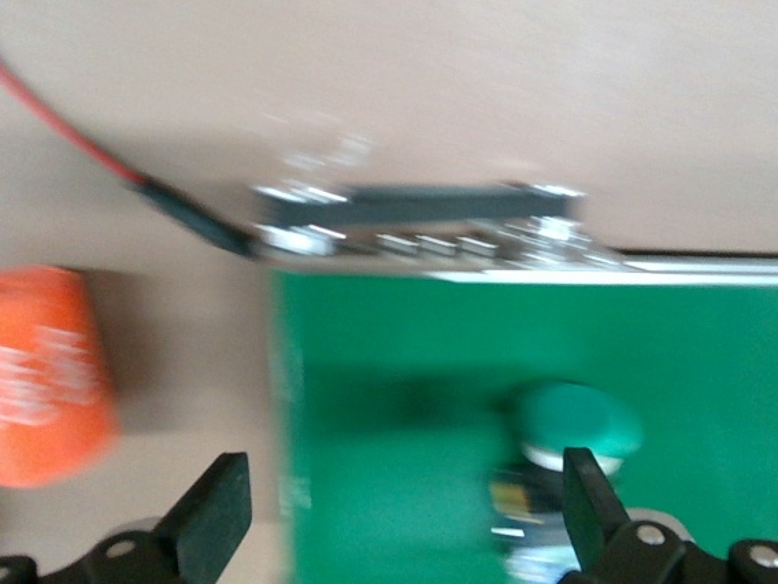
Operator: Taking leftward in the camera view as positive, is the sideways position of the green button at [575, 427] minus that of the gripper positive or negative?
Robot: negative
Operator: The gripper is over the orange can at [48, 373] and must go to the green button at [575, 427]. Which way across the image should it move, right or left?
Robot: right
